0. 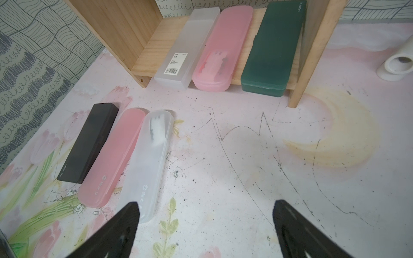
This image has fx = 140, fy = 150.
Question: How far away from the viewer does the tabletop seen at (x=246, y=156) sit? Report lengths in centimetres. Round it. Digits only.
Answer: 27

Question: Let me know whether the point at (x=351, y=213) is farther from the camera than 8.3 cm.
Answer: Yes.

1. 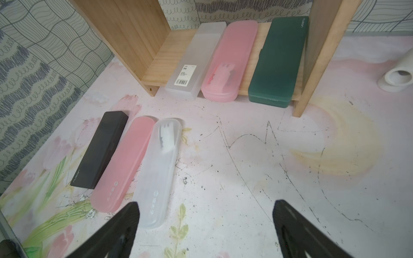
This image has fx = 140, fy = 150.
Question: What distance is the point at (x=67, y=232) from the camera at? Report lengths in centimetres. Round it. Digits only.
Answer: 32

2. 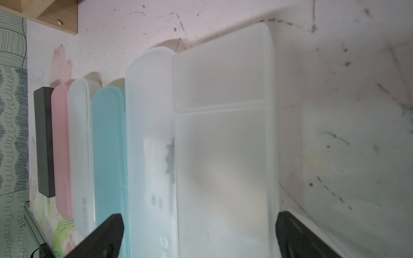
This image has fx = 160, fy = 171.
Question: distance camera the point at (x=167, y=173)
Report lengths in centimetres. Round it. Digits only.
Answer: 16

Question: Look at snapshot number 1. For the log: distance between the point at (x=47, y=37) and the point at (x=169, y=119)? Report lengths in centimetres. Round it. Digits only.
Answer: 51

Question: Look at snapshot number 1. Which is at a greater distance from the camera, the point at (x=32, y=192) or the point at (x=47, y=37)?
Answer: point at (x=47, y=37)

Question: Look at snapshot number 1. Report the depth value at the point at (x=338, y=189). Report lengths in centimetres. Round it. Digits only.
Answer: 23

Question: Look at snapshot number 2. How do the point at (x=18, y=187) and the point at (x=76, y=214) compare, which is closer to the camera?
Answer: point at (x=76, y=214)

